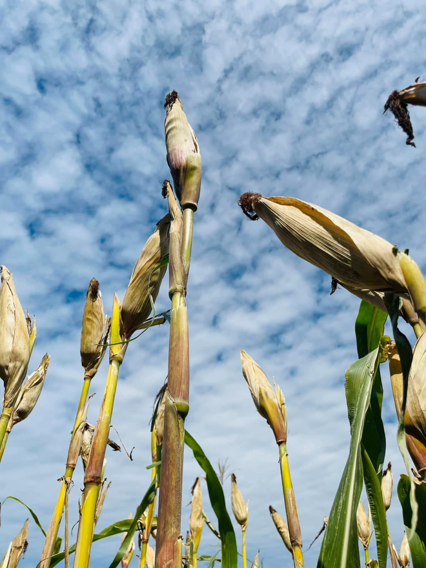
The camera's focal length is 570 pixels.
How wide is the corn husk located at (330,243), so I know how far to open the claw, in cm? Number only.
7.2
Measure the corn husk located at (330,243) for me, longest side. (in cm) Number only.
25.0
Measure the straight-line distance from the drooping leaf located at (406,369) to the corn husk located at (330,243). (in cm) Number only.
19.4
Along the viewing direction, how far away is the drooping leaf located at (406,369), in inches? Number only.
25.9
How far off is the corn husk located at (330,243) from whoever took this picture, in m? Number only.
0.755
